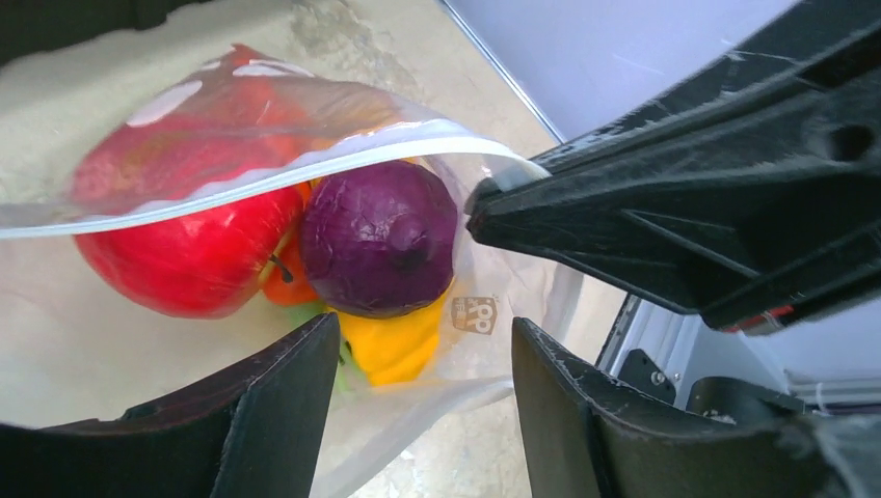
<question>Which side of the purple onion at [379, 239] needs a block so the red apple at [187, 249] can't slide sideways into it, left or right, from the camera's view?
(A) right (B) left</question>
<answer>B</answer>
<question>From the camera's view, to catch the red apple at [187, 249] before it topples sideways into the purple onion at [379, 239], put the support on its left or right side?
(A) left (B) right</question>
<answer>B</answer>
